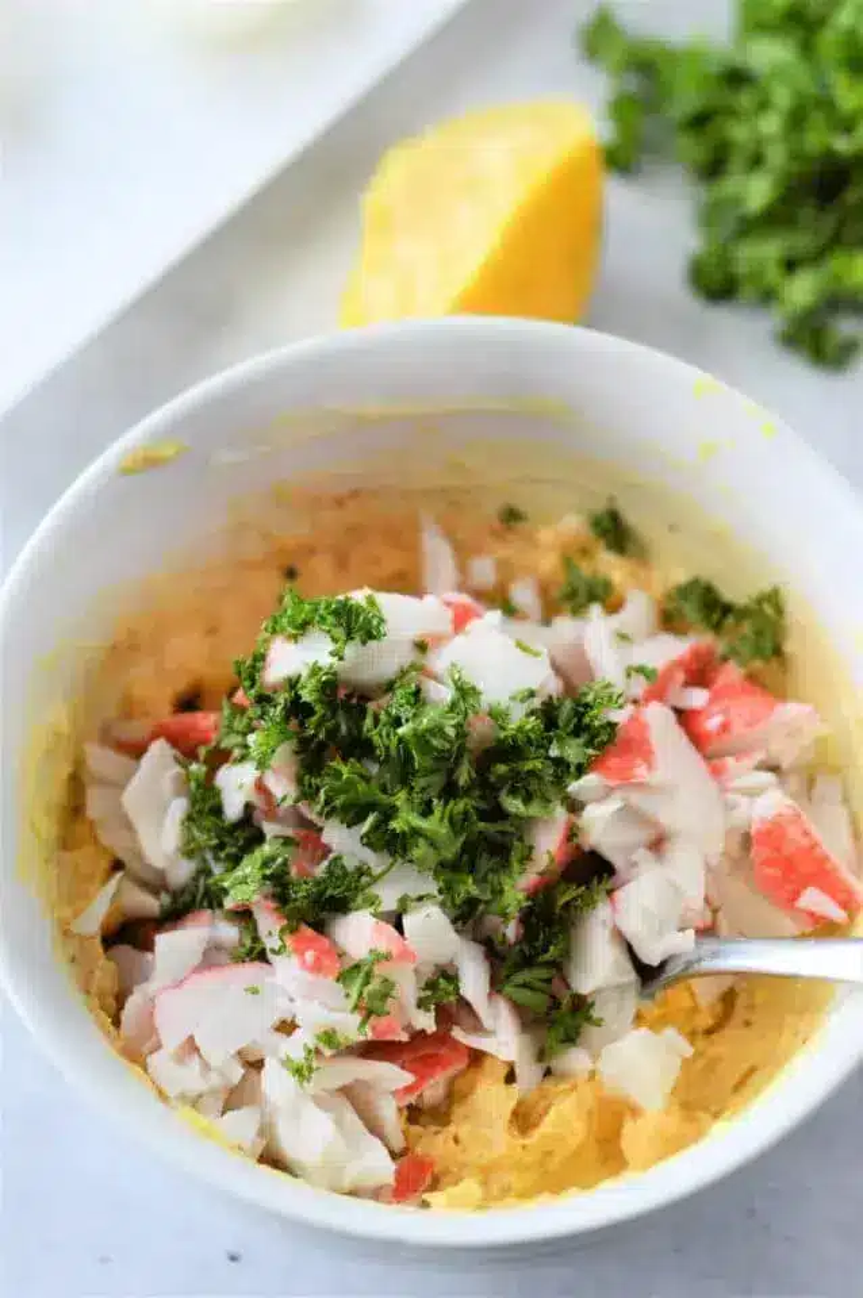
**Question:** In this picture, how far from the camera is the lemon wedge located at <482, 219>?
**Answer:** About 41.2 cm.

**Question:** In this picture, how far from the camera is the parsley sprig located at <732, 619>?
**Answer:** About 39.2 cm.

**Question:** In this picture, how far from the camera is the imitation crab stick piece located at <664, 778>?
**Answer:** About 35.9 cm.

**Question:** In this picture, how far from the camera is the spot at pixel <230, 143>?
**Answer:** About 44.8 cm.

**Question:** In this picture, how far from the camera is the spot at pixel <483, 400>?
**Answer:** About 38.4 cm.

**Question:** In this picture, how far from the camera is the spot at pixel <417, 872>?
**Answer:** About 35.2 cm.

